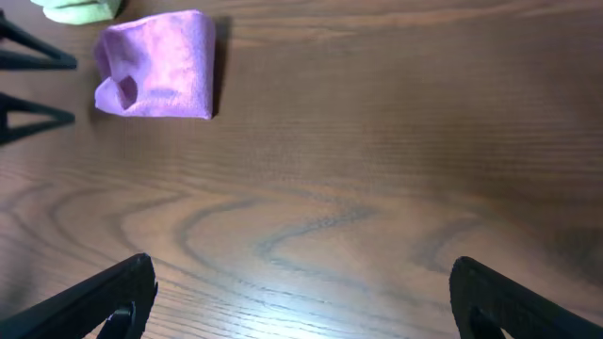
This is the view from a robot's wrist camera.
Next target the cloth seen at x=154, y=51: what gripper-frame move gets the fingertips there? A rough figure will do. left: 169 millimeters, up: 49 millimeters and forward: 302 millimeters
